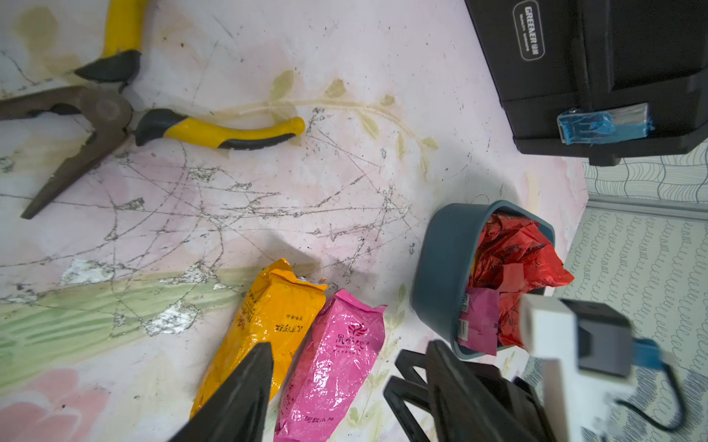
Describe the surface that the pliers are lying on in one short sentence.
It is a pale, worn and cracked surface with a faded floral pattern.

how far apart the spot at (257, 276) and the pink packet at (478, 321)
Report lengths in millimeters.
201 mm.

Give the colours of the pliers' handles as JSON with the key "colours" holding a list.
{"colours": ["yellow", "black"]}

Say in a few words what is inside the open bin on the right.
Shiny red and pink packets

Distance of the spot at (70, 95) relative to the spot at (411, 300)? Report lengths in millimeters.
317 mm.

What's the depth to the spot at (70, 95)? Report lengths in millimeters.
113 mm.

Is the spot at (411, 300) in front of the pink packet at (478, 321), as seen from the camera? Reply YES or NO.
NO.

